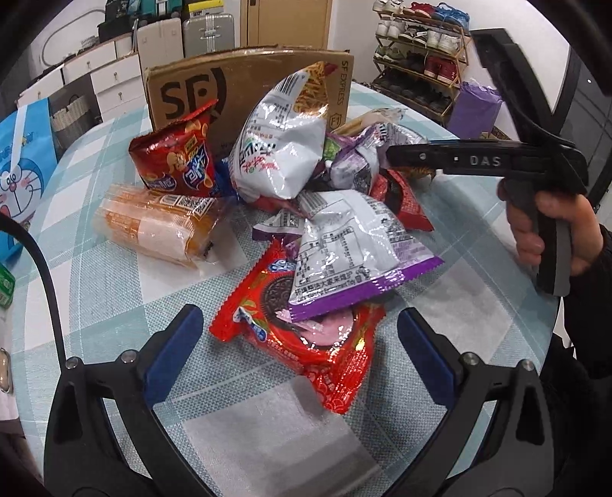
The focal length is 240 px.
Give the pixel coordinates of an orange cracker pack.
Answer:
(153, 226)

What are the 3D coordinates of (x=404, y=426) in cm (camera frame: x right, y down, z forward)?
(7.0, 12.7, 10.8)

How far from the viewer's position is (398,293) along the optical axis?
17.3 cm

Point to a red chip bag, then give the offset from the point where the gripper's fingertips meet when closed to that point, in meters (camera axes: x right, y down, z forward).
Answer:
(176, 157), offset (-0.095, -0.098, 0.025)

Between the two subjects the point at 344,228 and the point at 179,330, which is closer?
the point at 179,330

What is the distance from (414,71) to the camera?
1445 mm

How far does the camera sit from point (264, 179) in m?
0.133

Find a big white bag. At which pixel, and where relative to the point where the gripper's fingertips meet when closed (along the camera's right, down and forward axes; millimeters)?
[283,145], offset (-10, -95, 12)

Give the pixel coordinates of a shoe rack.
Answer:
(417, 50)

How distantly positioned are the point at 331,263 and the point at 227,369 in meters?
0.097

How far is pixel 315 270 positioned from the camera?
5.08 inches

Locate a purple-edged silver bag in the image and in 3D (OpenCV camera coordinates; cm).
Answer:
[344,256], at (2.6, 1.0, 13.4)

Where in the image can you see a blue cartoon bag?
[19,172]

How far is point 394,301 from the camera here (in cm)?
16.9

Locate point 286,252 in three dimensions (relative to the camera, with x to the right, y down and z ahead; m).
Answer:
(-0.009, 0.009, 0.160)

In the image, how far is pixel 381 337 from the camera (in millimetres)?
150

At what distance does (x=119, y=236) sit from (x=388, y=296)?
23.8cm

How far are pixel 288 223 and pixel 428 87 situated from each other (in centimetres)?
223.3

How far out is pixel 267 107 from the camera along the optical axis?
0.139m

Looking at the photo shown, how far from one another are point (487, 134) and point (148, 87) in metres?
1.907

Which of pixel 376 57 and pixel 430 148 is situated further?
pixel 376 57

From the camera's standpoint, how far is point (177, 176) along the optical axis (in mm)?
164

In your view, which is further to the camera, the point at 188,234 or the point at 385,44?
the point at 385,44
